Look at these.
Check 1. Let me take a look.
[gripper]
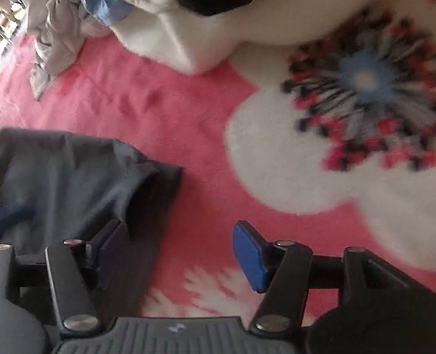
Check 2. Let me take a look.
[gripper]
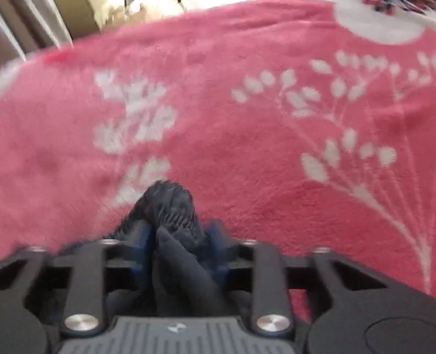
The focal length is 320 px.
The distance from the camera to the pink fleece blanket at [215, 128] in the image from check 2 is twenty-four centimetres.
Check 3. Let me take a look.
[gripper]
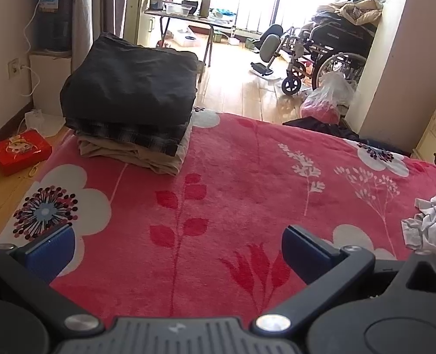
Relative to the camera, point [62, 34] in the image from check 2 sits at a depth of one hundred twenty-eight centimetres.
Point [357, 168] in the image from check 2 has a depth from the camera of twenty centimetres.
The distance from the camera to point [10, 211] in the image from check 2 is twenty-four centimetres.
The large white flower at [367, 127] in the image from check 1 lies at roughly twenty centimetres from the camera.
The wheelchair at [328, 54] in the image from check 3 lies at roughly two hundred thirteen centimetres from the camera.
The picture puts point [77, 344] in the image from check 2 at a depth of five centimetres.
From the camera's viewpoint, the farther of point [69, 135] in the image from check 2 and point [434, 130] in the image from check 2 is point [69, 135] in the image from check 2.
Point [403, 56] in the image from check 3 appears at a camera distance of one hundred fifty-seven centimetres.
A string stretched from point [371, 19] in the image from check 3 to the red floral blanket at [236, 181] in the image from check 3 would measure one hundred seventy-four centimetres.
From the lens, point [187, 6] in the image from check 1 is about nineteen centimetres away.
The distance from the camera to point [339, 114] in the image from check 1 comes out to twenty-two centimetres.
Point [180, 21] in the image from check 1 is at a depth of twenty-four centimetres.
